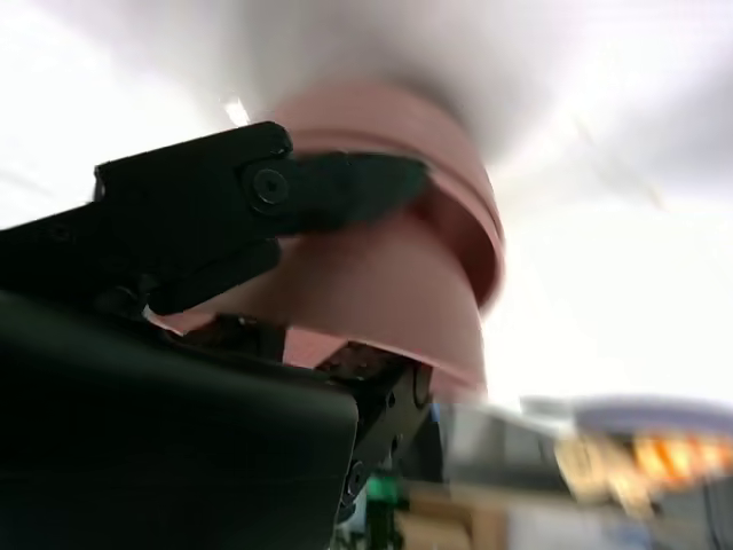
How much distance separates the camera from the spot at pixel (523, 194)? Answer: I'd say 23.3cm.
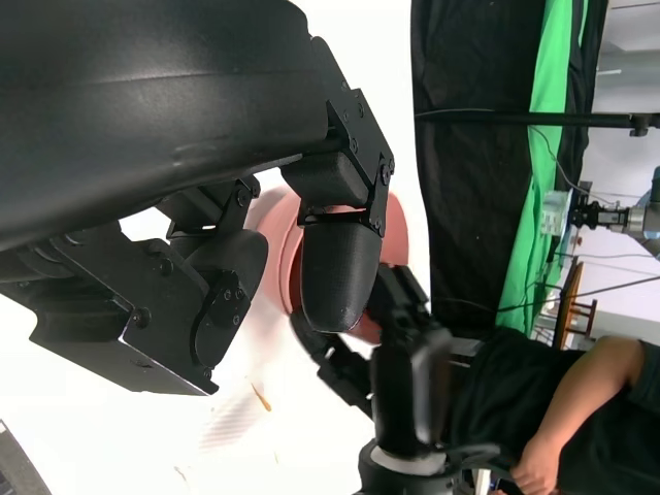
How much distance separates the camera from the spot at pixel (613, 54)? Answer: I'd say 141.0cm.
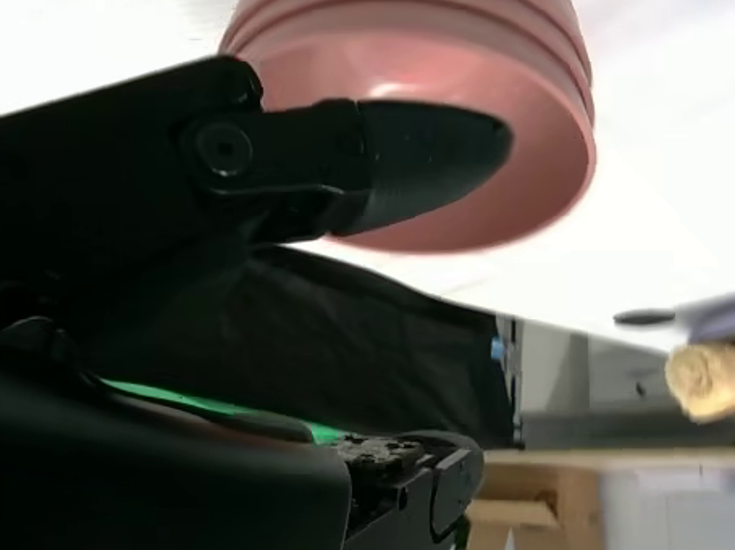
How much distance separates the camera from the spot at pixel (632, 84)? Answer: I'd say 28.5cm.
